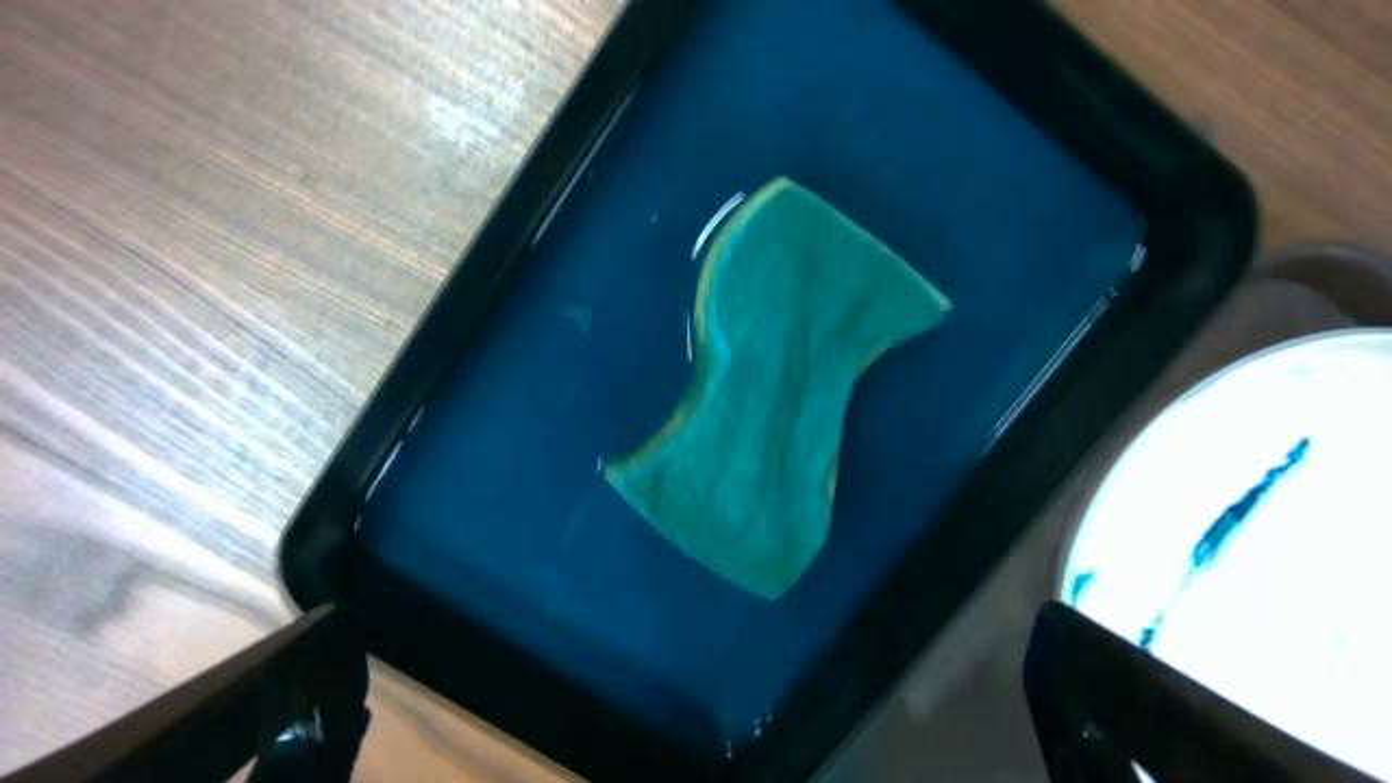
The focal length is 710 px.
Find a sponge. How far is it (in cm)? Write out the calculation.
Location: (810, 294)
Endpoints: (682, 551), (856, 227)
Span in pixels = √((856 - 682)² + (551 - 227)²) = 368 px
Real span ≈ 11.3 cm
Distance = focal length × real span / span in pixels = 710 × 11.3 / 368 = 21.8 cm
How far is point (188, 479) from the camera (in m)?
0.25
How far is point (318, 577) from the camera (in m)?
0.23
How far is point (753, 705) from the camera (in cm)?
27.0
